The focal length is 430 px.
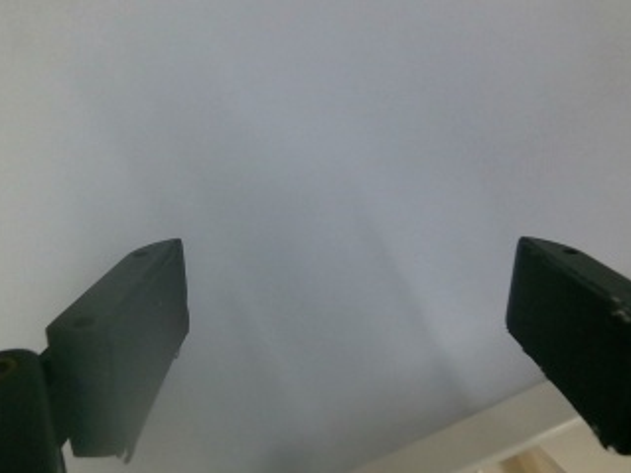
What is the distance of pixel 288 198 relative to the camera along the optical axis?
0.690ft

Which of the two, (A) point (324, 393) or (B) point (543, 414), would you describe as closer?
(B) point (543, 414)

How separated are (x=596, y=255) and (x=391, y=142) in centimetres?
11.1

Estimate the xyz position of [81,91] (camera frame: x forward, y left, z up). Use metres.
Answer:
(0.215, 0.119, 0.074)

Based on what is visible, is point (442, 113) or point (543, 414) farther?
point (442, 113)

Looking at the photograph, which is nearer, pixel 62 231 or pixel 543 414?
pixel 543 414

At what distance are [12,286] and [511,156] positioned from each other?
10.27 inches

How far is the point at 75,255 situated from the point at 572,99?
0.256 metres

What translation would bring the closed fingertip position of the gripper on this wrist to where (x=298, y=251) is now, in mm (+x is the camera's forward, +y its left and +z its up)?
(98, 16, -1)

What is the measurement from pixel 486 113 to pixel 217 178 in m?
0.133

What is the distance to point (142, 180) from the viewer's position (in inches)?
8.44

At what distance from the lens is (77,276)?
21.8cm

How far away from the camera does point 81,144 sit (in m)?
0.216

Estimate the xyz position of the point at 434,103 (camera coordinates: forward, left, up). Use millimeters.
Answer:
(206, -57, 64)

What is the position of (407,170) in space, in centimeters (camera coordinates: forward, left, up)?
(20.7, -4.4, 3.2)

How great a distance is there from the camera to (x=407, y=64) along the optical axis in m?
0.206

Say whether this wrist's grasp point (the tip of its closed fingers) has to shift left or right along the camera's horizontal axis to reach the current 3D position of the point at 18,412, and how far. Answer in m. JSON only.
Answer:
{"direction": "left", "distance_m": 0.046}

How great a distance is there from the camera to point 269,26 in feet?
0.683

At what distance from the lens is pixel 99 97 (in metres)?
0.215

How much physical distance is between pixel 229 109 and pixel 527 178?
148mm

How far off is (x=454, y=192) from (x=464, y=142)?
24 millimetres

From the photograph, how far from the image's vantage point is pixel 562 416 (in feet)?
0.540

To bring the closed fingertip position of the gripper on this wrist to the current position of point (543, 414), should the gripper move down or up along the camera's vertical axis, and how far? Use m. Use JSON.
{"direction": "down", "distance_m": 0.065}

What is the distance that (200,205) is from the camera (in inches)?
8.38

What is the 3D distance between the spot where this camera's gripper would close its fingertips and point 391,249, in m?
0.101
